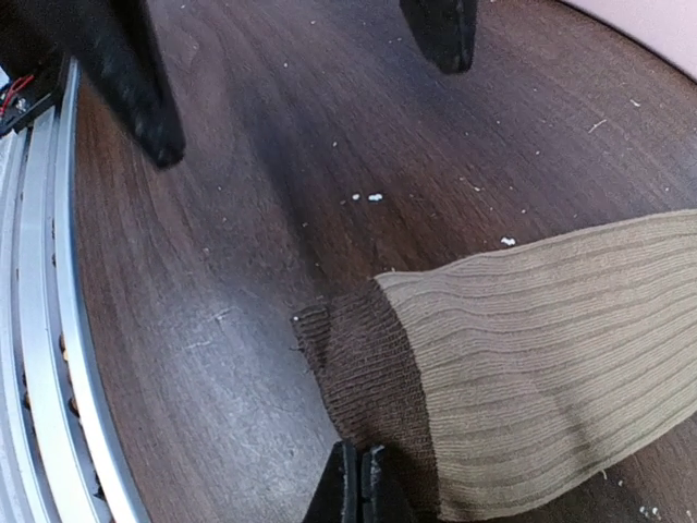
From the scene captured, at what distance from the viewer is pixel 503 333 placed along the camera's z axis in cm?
10.6

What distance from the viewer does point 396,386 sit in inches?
3.92

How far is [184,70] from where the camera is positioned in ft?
0.62

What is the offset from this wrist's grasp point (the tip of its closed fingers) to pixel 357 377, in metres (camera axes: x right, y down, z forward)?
(-0.001, -0.020, 0.011)

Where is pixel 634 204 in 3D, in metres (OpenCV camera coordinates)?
(0.118, -0.023, 0.123)

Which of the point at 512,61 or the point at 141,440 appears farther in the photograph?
the point at 512,61

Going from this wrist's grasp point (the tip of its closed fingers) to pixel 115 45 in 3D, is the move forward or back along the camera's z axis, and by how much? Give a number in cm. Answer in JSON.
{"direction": "back", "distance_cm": 3.8}

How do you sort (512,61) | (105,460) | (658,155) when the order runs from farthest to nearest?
(512,61) → (658,155) → (105,460)

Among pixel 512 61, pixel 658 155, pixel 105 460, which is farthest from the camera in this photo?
pixel 512 61

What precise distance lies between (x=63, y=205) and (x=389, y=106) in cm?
17.3

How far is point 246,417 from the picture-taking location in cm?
10.4

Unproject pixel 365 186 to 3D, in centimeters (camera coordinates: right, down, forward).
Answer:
(0.4, -2.7, 13.6)

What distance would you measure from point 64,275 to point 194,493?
0.369 ft

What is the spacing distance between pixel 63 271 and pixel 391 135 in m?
0.16

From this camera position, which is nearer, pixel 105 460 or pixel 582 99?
pixel 105 460

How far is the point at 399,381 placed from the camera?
0.328ft

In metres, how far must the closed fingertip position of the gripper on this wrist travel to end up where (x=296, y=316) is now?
0.05

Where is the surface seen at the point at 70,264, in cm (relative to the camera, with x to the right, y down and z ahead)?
(-13.0, 0.2, 13.5)

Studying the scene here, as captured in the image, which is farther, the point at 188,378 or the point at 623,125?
the point at 623,125

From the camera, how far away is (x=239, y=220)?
0.442 ft

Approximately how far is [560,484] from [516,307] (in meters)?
0.06

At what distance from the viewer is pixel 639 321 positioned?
10.1cm

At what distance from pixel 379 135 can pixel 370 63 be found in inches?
2.13

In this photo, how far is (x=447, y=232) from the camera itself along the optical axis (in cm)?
12.5

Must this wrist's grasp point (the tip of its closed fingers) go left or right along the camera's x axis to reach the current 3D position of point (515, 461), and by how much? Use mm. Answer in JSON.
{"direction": "right", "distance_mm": 44}

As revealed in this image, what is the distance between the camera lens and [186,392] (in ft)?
0.35

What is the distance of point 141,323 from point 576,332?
15.1 cm
